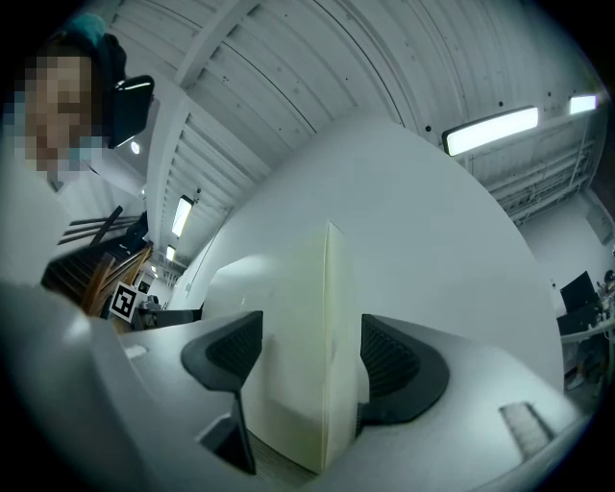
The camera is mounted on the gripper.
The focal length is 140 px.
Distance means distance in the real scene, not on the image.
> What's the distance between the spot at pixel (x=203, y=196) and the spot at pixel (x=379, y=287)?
Approximately 99.3 inches
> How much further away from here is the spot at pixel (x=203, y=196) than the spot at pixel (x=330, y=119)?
Approximately 32.1 inches
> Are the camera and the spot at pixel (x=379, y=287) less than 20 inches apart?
Yep
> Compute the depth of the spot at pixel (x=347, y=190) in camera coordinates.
Approximately 13.5 inches
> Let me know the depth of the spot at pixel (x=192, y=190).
Approximately 69.3 inches
